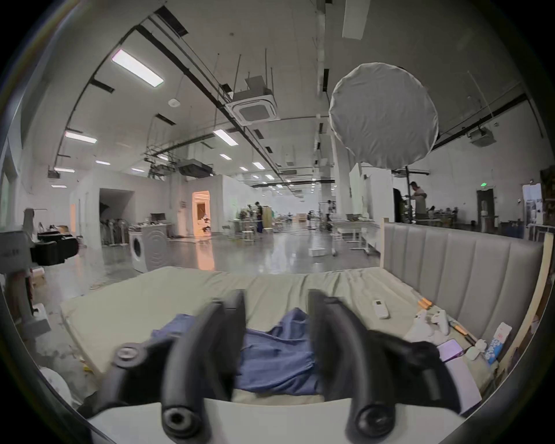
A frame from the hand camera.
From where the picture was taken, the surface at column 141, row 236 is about 2.118 m away.
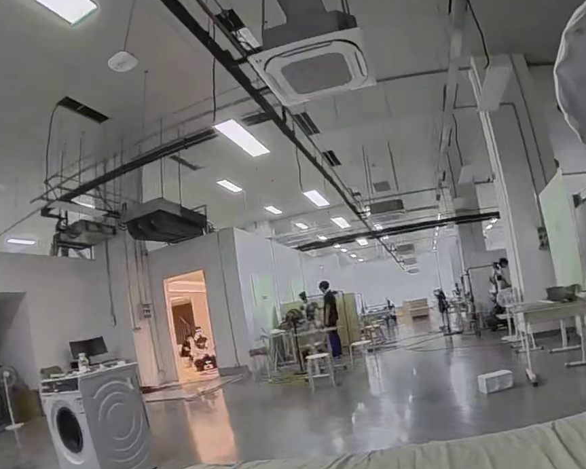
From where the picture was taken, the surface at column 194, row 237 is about 8.402 m away.
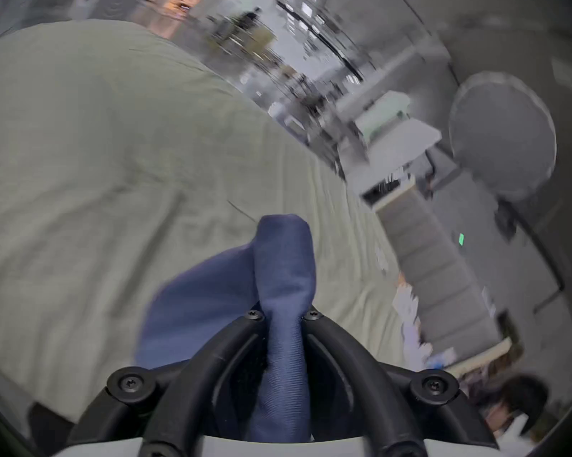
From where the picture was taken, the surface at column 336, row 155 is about 4.311 m away.
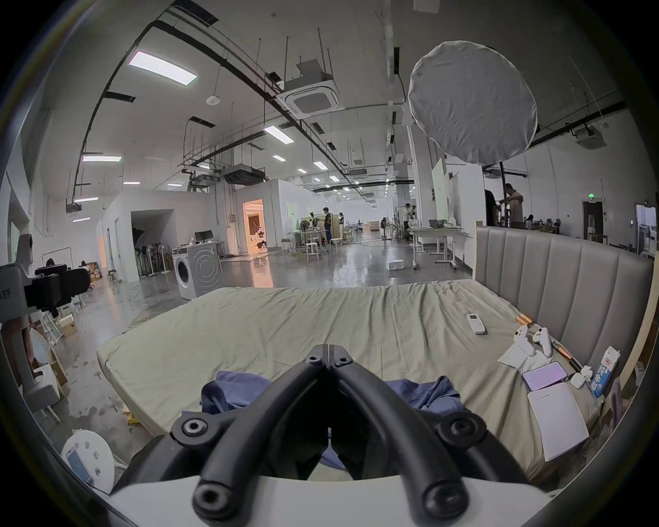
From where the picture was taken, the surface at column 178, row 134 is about 4.695 m away.
